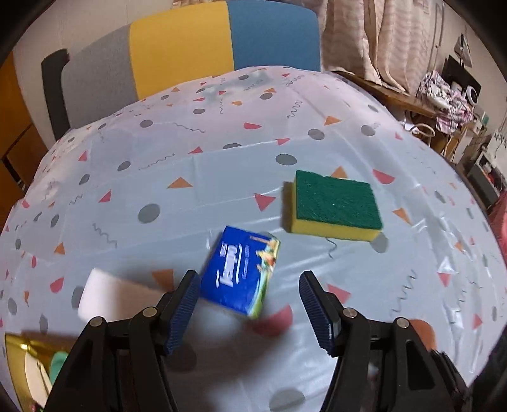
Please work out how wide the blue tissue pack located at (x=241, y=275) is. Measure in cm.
Something like 5.4 cm.
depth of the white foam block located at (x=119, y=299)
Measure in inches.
I'd estimate 5.3 in.
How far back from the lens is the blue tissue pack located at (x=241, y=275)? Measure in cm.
Roughly 15.1 cm from the viewpoint.
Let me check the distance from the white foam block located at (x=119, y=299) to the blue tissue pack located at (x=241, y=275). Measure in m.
Straight line: 0.114 m.
